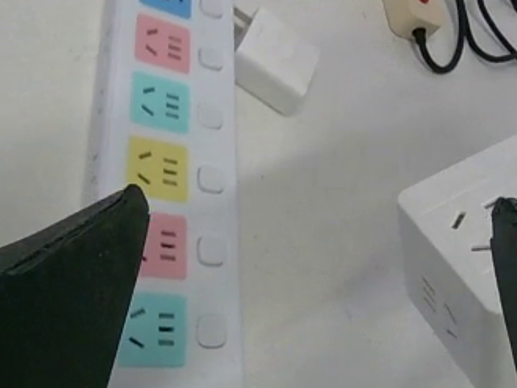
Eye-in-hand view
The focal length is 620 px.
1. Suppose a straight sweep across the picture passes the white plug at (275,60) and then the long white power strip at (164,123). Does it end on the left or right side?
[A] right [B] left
[B]
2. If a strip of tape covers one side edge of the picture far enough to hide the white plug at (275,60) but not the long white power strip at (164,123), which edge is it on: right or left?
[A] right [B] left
[A]
